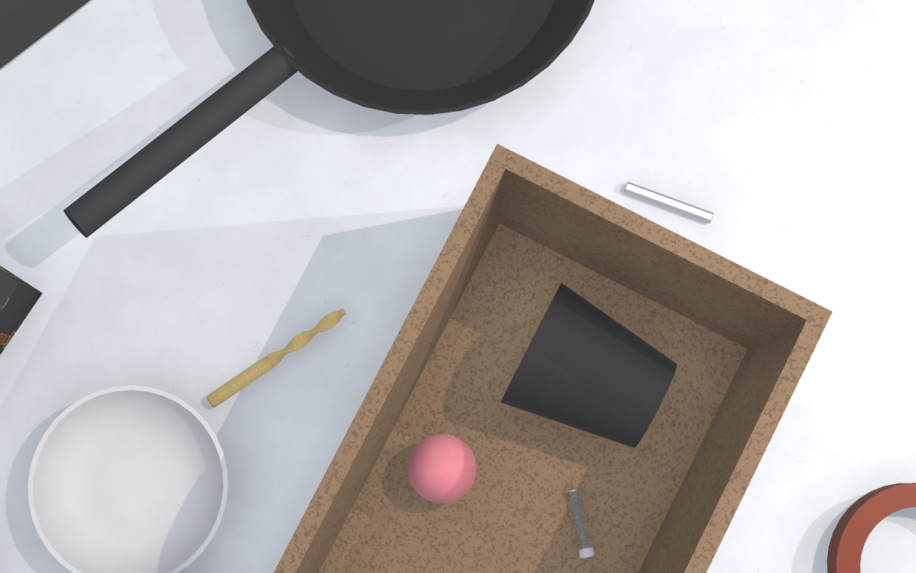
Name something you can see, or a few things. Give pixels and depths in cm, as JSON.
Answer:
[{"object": "ball", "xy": [441, 468], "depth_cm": 89.1}]

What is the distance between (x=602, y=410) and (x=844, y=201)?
0.228 m

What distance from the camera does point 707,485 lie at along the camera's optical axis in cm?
82.6

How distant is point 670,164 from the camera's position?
0.962m

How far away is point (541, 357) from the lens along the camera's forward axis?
862mm

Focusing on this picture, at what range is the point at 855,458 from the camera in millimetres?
935

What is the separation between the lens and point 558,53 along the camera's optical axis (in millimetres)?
926

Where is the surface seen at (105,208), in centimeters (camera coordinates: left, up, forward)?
(21.4, 4.7, 89.0)

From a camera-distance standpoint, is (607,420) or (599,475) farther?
(599,475)

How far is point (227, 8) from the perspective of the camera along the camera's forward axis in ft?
3.210

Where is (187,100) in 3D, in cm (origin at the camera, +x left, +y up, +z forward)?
(17.9, 12.3, 97.0)

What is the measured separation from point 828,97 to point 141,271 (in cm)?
46.6

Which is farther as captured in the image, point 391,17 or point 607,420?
point 391,17

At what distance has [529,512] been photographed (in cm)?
93.0

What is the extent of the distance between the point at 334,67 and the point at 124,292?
0.658 feet

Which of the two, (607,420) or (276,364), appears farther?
(276,364)

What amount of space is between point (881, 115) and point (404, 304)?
338mm

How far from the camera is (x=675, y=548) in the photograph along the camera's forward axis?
32.48 inches
